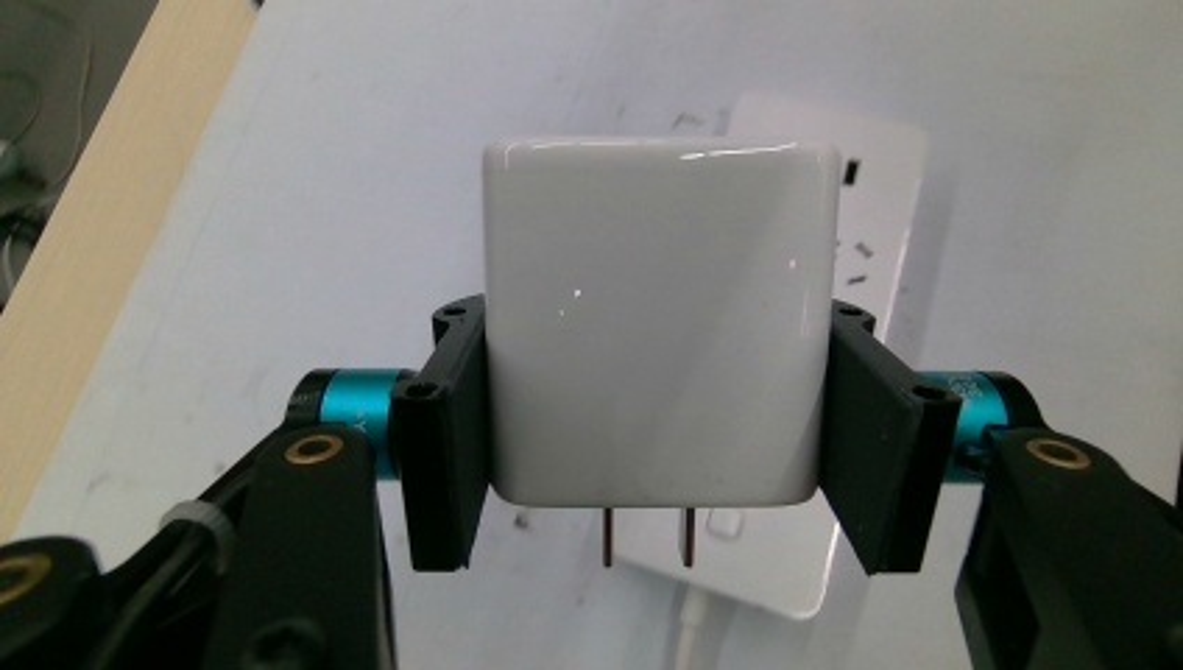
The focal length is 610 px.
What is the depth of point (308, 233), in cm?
32.1
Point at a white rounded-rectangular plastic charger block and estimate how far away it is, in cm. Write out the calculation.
Pixel: (659, 238)
Endpoints: (662, 140), (662, 503)
Span in the image = 503 - 140 = 363 px
Physical span ≈ 5.3 cm
Distance from the camera = focal length · physical span / span in the image = 610 · 5.3 / 363 = 8.9 cm
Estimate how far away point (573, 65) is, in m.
0.325
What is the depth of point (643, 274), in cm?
8.7
